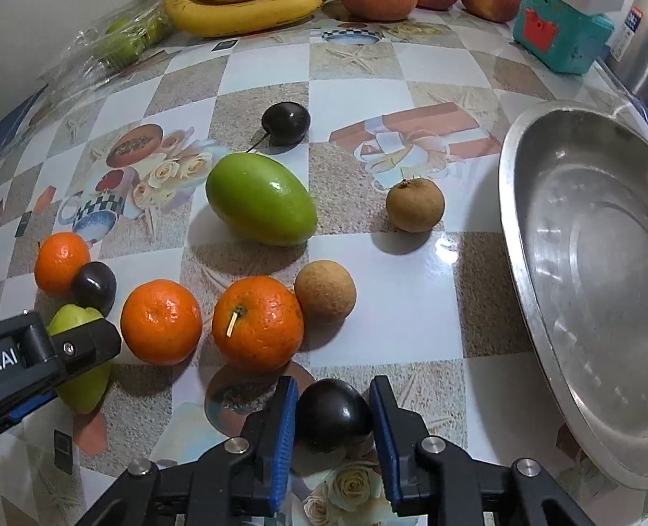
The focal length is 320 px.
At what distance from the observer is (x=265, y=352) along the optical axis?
0.109m

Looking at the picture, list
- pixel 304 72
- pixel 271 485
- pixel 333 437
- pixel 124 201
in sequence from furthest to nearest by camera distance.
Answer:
pixel 304 72 > pixel 124 201 > pixel 333 437 > pixel 271 485

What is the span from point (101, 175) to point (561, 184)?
314 millimetres

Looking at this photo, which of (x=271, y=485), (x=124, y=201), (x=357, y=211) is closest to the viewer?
(x=271, y=485)

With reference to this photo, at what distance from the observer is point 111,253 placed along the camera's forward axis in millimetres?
164

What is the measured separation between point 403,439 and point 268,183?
0.353 feet

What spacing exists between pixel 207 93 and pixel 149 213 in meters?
0.107

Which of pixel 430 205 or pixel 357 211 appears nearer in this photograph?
pixel 430 205

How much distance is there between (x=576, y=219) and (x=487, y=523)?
0.172 m

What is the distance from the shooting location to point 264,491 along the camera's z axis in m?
0.060

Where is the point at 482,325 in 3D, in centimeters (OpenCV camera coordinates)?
(7.2, 2.7, 13.0)

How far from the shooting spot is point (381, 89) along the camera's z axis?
0.629ft

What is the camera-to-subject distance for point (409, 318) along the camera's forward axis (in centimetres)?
13.4

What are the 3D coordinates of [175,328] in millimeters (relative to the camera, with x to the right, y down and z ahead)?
(-59, 24, 115)

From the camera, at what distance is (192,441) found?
118mm

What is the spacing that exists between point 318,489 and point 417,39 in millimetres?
323

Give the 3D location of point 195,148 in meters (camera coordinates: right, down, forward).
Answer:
(-0.082, -0.076, 0.187)

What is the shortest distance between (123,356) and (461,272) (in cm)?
17.4

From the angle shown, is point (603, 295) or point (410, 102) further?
point (410, 102)

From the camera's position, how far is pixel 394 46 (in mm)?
217

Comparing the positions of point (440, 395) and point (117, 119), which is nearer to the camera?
point (440, 395)

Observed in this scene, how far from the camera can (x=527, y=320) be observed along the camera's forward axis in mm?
97

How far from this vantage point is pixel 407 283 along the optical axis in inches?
5.53
